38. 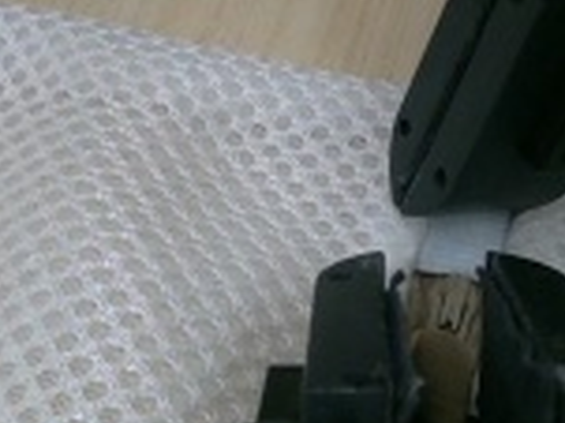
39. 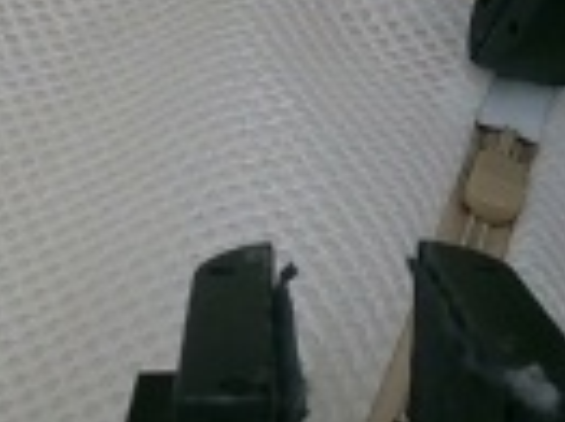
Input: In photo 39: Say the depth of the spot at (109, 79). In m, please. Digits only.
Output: 0.186
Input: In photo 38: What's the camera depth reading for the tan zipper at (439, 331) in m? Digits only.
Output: 0.097
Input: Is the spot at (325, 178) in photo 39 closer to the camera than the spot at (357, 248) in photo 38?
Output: No
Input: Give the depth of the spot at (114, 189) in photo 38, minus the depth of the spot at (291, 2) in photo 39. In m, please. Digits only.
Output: -0.071
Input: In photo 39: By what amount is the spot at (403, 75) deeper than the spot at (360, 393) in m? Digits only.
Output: 0.032
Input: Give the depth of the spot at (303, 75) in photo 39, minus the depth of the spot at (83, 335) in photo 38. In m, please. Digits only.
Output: 0.075
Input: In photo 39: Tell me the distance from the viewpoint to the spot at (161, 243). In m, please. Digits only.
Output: 0.166
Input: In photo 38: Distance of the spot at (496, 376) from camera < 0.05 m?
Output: No
